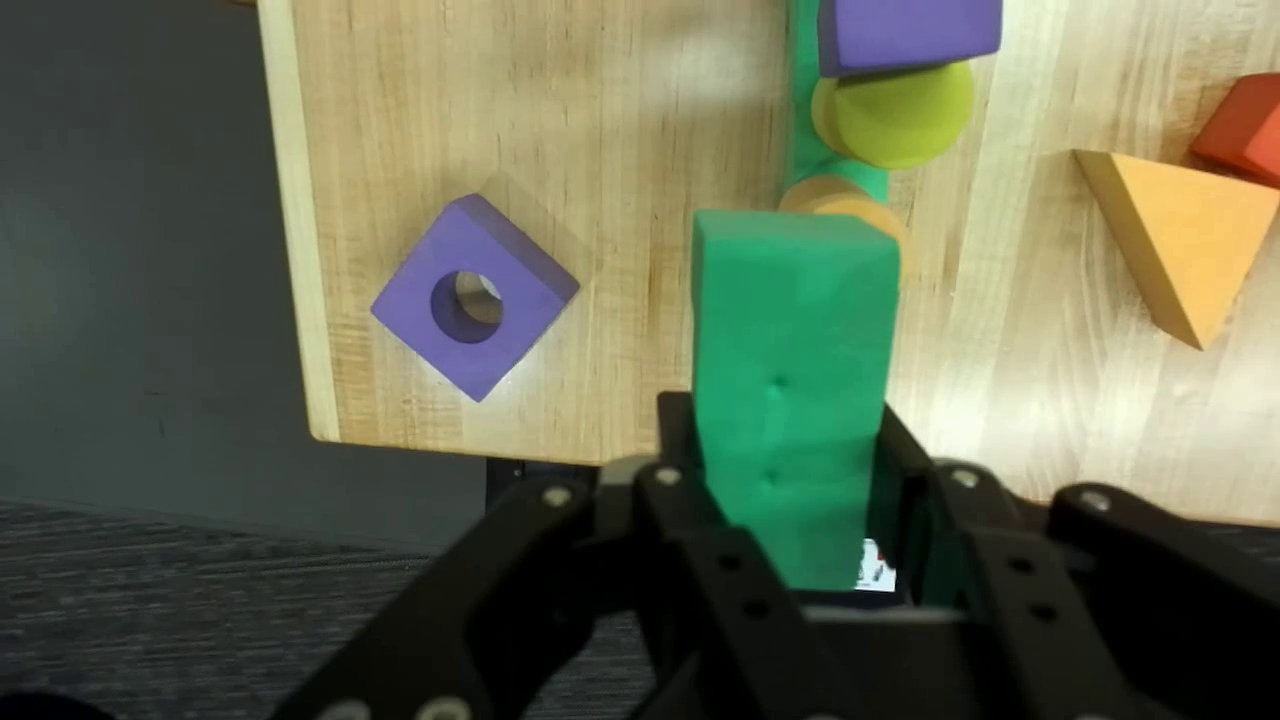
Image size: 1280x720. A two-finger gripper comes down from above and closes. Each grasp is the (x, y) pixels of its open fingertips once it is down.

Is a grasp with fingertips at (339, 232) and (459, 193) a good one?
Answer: No

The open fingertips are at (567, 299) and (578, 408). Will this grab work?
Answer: No

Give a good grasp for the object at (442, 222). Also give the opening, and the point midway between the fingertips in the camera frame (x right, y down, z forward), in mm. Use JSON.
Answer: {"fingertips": [[482, 295], [488, 402]], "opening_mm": 63, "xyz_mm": [-86, -6, 409]}

